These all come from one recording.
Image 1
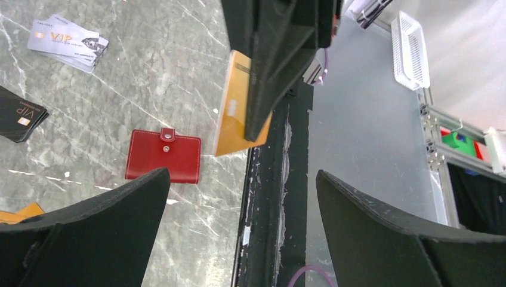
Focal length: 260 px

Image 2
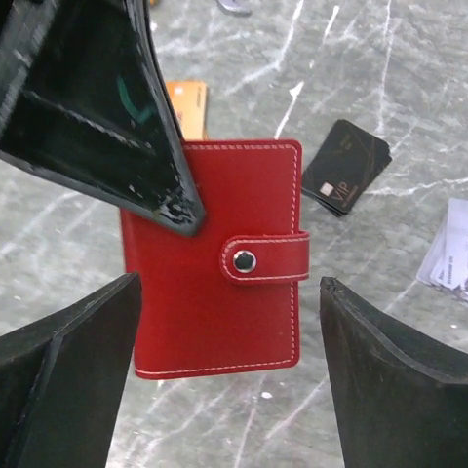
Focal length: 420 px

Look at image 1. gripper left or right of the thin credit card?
right
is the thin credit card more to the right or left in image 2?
right
